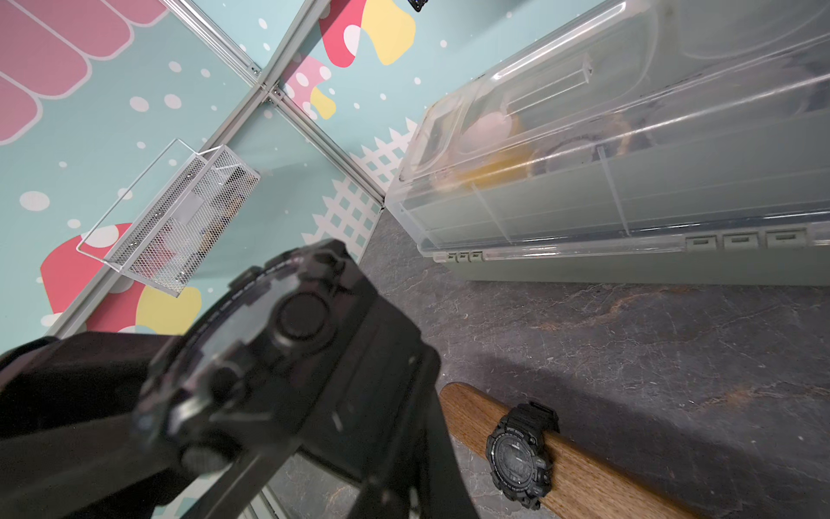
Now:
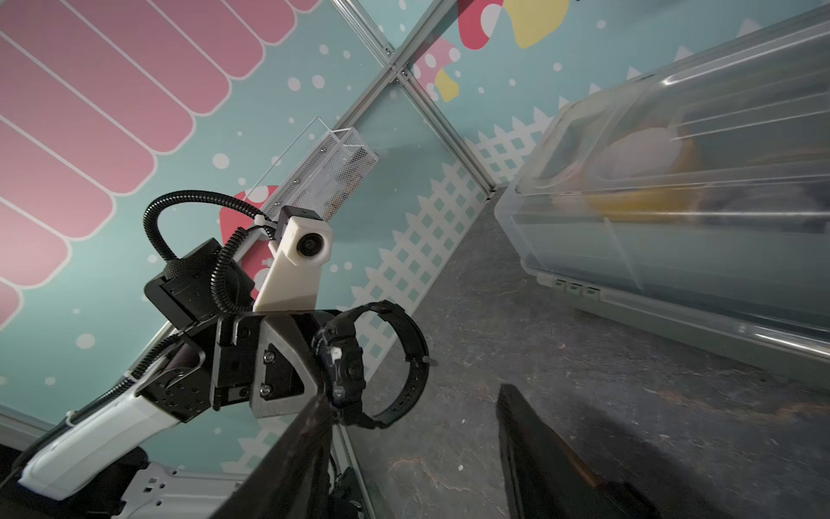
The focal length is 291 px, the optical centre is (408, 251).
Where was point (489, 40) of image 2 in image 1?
[355, 58]
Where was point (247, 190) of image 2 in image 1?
[84, 233]
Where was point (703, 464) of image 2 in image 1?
[577, 368]
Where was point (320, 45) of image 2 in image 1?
[170, 62]
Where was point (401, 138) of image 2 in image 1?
[283, 157]
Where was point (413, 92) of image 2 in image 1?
[289, 111]
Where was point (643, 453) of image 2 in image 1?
[539, 378]
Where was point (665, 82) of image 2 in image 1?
[494, 78]
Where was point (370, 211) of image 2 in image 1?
[260, 237]
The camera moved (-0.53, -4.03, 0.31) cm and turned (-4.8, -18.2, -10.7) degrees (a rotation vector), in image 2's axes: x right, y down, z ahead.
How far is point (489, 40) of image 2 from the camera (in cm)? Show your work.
Match in image 1: (355, 58)
Lens distortion: small, but non-square pixels can throw off triangulation
Depth ≈ 56.5 cm
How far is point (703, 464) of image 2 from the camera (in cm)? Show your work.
Match in image 1: (577, 368)
Lens distortion: small, but non-square pixels can throw off triangulation
Depth ≈ 26.9 cm
